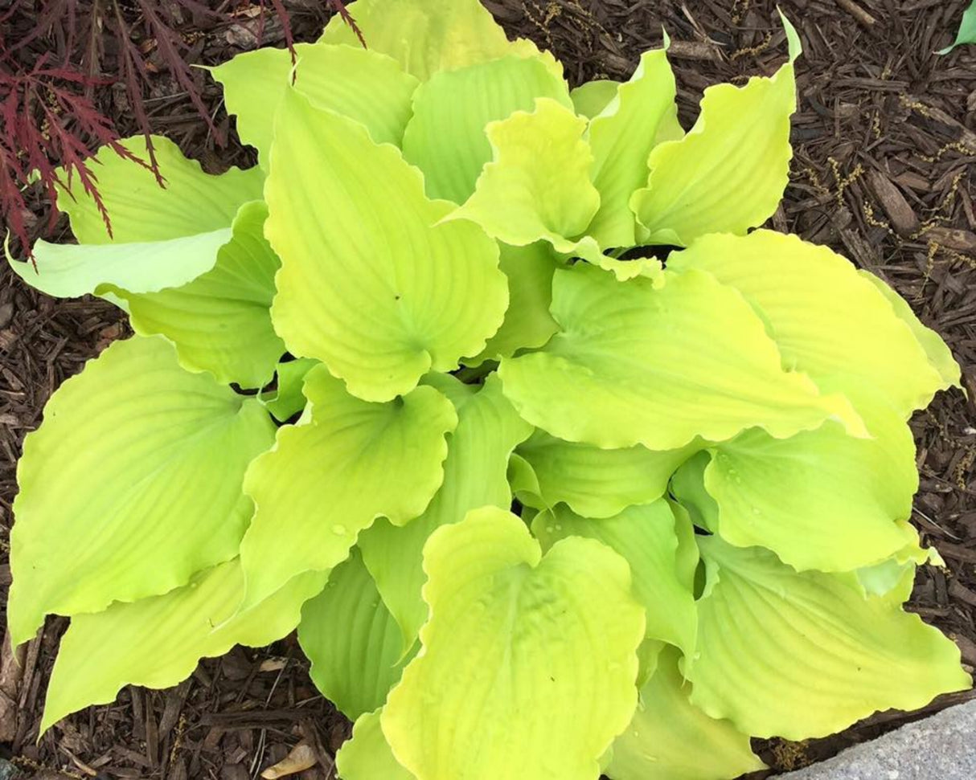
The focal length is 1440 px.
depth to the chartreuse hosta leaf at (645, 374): 83 centimeters.
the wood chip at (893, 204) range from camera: 107 centimeters.
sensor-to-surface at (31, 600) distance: 85 centimeters.
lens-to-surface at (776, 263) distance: 89 centimeters.
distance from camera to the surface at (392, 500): 83 centimeters.
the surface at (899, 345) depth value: 89 centimeters.
